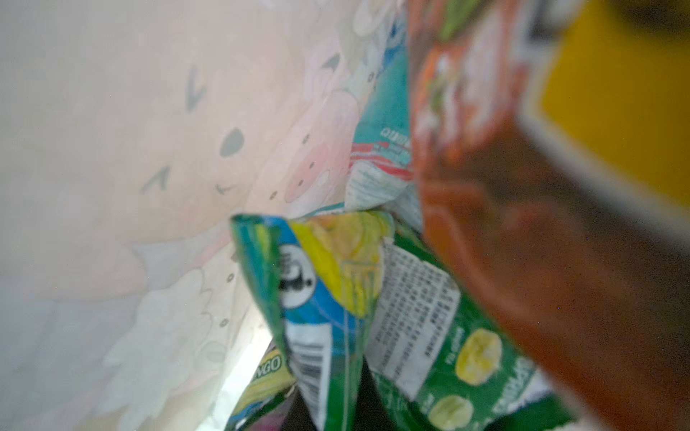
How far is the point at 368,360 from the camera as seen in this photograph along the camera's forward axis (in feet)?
0.279

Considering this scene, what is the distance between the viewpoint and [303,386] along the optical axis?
0.058 meters

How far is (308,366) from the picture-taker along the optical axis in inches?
2.31

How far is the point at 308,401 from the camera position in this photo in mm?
59

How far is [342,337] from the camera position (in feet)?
0.199

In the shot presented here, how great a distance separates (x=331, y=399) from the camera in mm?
58
